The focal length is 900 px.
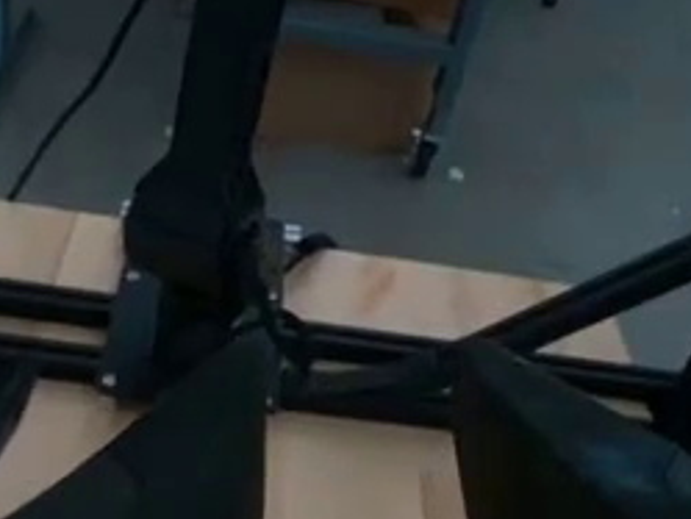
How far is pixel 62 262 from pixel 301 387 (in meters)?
0.22

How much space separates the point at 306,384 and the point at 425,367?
0.09 metres

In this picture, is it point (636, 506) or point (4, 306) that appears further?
point (4, 306)

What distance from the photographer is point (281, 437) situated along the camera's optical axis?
633 mm

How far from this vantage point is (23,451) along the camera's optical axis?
57.6cm

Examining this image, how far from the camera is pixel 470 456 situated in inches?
3.96

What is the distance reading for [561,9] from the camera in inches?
144.04

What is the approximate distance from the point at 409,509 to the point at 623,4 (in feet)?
11.97

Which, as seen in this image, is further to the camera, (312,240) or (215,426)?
(312,240)

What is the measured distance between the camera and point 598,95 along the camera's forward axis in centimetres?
312.8

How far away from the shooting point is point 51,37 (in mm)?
2755

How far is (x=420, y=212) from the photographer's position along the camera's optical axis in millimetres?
2400

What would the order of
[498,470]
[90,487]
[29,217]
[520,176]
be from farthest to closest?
[520,176]
[29,217]
[498,470]
[90,487]

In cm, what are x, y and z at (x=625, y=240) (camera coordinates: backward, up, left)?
(-251.2, 5.5, -76.5)

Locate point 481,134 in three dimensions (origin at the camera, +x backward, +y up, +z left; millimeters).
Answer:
(-2767, 383, -411)

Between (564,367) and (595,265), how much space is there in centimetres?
173.2

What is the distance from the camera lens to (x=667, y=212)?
8.722 ft

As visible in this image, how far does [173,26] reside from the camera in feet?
9.81

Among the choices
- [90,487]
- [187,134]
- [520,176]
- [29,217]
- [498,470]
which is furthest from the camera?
[520,176]

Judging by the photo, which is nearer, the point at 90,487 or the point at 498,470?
the point at 90,487

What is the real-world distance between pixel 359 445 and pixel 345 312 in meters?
0.13

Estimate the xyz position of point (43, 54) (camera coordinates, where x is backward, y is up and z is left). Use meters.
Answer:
(-2.671, 0.627, 0.924)

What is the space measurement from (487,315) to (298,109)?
1.81 m
